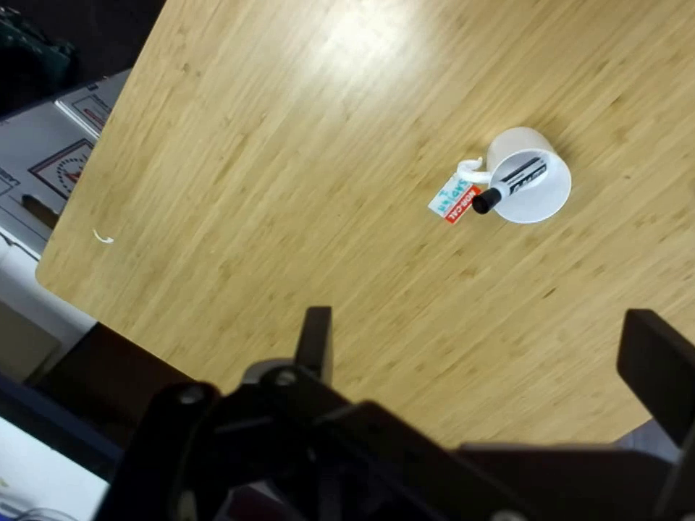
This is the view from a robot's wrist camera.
Let me know the depth of the marker at 523,176. (Unit: centimetres) Digits only.
47.8

Let me know the depth of the point at 226,306. (Unit: centimetres) Digits only.
71.1

Let me know the depth of the point at 510,449. (Unit: centimetres) Digits only.
9.4

